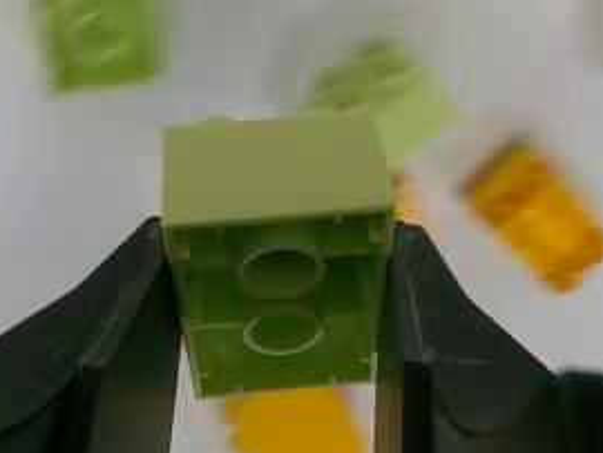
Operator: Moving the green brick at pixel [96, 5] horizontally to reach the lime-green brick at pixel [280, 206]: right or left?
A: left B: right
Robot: B
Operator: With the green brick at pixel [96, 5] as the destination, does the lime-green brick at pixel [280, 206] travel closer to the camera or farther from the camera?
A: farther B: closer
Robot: A
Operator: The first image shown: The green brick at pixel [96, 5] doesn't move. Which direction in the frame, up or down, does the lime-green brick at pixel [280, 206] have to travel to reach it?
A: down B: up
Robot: B
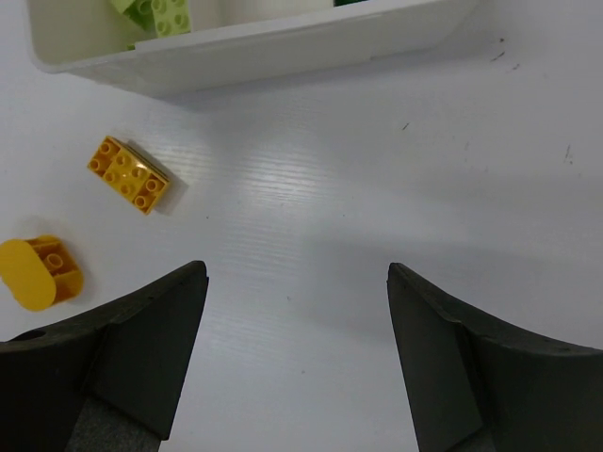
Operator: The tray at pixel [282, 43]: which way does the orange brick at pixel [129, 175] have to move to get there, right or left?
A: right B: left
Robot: A
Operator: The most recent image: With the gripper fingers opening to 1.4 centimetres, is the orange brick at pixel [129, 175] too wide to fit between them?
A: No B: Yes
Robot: B
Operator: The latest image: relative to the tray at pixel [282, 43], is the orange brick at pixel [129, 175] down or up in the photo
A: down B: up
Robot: A
